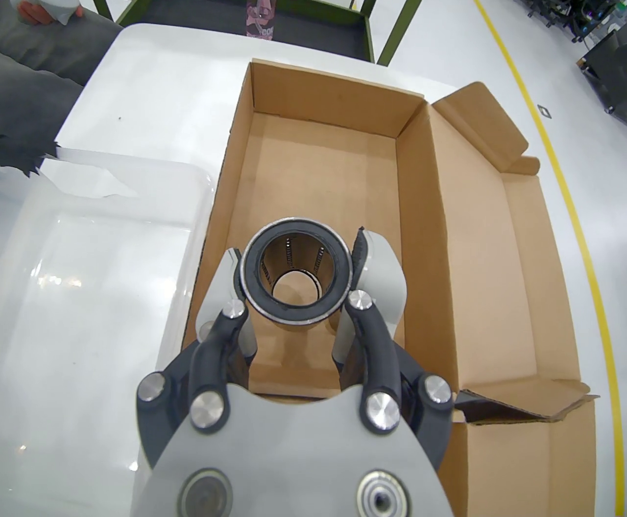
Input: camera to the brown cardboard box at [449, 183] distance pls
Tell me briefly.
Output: Maybe 24.7 cm.
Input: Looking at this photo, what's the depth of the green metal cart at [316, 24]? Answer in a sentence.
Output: I'd estimate 69.6 cm.
